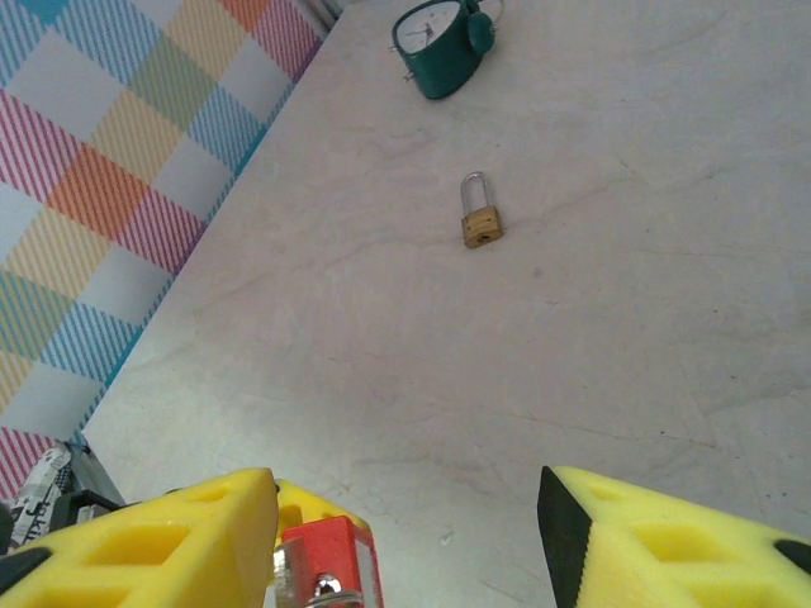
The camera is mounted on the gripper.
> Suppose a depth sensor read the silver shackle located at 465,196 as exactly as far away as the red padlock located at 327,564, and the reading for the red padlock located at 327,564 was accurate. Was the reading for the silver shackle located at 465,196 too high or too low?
too low
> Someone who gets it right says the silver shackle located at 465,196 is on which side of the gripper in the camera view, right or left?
right
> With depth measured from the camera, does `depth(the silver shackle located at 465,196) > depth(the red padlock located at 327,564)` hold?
yes
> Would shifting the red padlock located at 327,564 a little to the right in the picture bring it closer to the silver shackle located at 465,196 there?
yes
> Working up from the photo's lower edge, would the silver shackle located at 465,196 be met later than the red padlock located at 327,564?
yes
